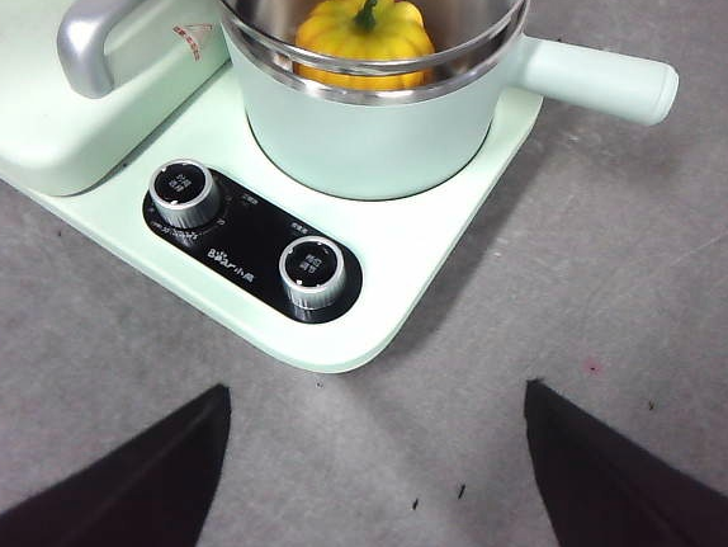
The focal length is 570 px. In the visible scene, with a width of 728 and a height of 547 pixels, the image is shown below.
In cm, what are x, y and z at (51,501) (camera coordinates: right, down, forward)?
(-4.3, 3.1, 7.9)

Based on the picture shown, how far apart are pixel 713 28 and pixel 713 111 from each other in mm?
93

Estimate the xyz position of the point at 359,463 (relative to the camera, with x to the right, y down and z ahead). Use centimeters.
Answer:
(-0.2, 10.5, 31.8)

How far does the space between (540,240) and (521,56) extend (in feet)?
0.43

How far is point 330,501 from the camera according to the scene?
0.31m

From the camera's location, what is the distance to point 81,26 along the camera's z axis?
0.955 ft

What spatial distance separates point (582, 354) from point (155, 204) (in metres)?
0.26

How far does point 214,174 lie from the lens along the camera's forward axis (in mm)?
331

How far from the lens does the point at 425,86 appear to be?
252 millimetres

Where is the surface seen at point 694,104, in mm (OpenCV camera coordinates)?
(253, -129, 433)

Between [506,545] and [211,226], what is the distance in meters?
0.23

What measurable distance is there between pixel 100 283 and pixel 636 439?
1.093 feet

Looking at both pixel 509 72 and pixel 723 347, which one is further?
pixel 723 347

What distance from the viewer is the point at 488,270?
37.0 cm

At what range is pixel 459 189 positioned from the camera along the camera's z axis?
1.086ft

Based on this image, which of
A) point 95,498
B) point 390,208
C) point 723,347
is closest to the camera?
point 95,498

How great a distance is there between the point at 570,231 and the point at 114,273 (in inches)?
11.75

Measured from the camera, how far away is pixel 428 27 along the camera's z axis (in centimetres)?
33.4

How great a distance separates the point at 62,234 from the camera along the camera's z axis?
377 millimetres

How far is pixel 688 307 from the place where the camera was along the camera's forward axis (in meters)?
0.36

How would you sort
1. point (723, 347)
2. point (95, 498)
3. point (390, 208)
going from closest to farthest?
point (95, 498) < point (390, 208) < point (723, 347)

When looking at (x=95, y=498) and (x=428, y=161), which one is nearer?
(x=95, y=498)

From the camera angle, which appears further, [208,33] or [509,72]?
[208,33]
